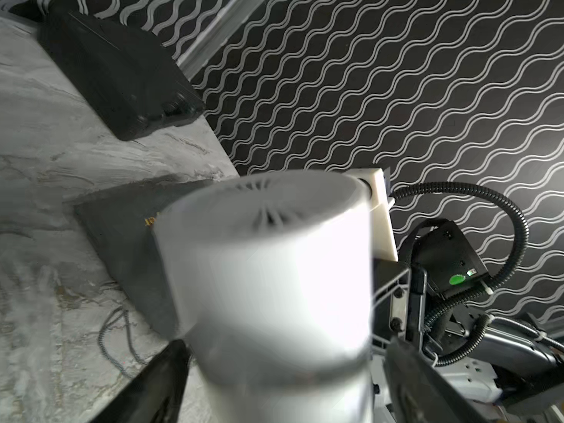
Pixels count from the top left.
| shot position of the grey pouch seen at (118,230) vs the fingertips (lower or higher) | higher |
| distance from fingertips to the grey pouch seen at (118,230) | 32.2 cm |
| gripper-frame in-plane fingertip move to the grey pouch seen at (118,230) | 21.9 cm left, then 8.4 cm down |
